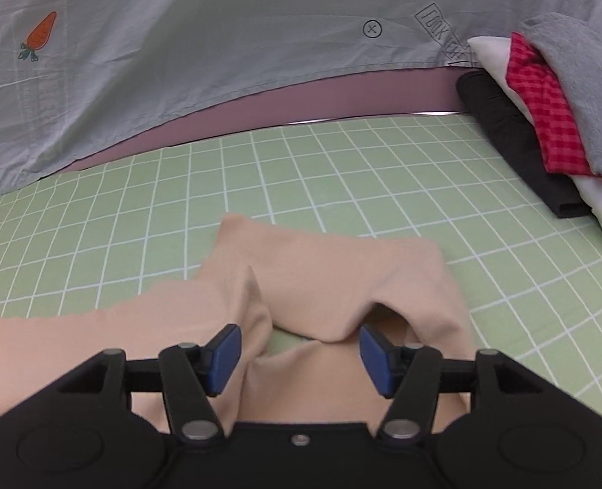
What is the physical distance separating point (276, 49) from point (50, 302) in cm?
38.4

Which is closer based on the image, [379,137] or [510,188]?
[510,188]

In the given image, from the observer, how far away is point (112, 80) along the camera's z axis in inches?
13.43

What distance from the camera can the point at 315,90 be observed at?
0.428 m

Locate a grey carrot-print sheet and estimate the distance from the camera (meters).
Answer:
[204,41], 0.358 meters

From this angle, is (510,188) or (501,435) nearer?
(501,435)

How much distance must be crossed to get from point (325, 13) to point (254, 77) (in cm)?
12.8

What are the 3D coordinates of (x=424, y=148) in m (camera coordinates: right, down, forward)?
(0.149, -0.116, 0.386)

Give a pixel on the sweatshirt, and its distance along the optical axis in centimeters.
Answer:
(319, 286), 21.2 centimeters

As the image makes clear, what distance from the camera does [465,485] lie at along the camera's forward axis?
3.8 centimetres

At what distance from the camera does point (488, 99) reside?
0.399 m

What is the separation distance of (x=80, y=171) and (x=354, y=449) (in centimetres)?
47.3

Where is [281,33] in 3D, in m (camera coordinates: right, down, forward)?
(-0.026, -0.269, 0.377)

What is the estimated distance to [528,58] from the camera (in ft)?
1.002

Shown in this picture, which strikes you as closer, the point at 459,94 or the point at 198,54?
the point at 198,54

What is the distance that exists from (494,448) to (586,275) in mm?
298

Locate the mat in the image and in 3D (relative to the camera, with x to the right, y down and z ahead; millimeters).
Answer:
(435, 184), at (139, -62, 333)

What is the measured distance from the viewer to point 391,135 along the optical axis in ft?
1.347

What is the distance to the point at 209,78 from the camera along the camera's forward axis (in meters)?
0.390

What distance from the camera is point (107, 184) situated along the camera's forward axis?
356mm
